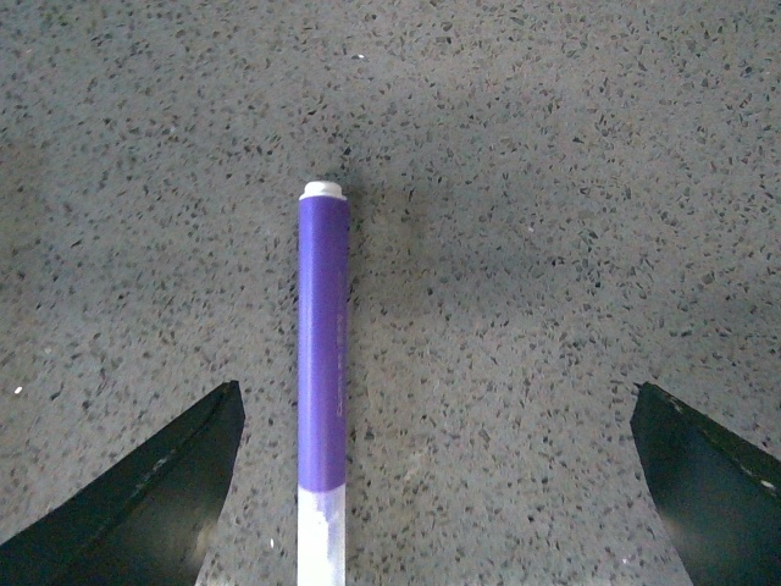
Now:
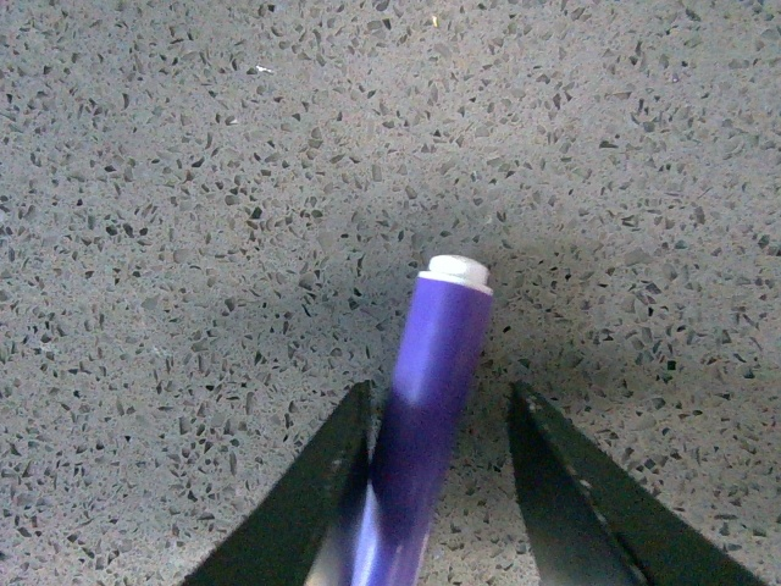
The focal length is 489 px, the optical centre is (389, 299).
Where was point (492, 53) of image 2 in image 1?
[514, 71]
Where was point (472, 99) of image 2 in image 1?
[498, 98]
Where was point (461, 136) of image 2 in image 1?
[488, 120]
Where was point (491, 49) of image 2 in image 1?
[514, 68]
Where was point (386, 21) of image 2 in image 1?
[450, 39]
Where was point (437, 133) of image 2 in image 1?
[473, 116]
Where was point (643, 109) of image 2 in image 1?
[602, 121]
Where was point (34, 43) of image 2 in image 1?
[212, 15]
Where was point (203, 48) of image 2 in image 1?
[328, 36]
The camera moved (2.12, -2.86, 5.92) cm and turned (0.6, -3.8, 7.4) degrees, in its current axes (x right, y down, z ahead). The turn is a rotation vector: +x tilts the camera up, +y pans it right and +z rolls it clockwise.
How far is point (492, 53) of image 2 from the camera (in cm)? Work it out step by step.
Same point in image 1: (514, 71)
Lens distortion: small
With the camera's turn undone = (514, 71) rotated by (-0.6, 3.8, -7.4) degrees = (518, 57)
Parallax in x = 518 - 492 = 26 px
Pixels from centre = 518 - 389 = 129 px
Depth = (focal length × move right - pixels from centre × move ahead) / parallax = (489 × 2.12 - 129 × 5.92) / 26 = (1036.68 - 763.68) / 26 = 273 / 26 = 10.5 cm
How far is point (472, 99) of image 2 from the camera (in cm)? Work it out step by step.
Same point in image 1: (498, 98)
Lens distortion: small
With the camera's turn undone = (498, 98) rotated by (-0.6, 3.8, -7.4) degrees = (505, 86)
Parallax in x = 505 - 472 = 33 px
Pixels from centre = 505 - 389 = 116 px
Depth = (focal length × move right - pixels from centre × move ahead) / parallax = (489 × 2.12 - 116 × 5.92) / 33 = (1036.68 - 686.72) / 33 = 349.96 / 33 = 10.6 cm
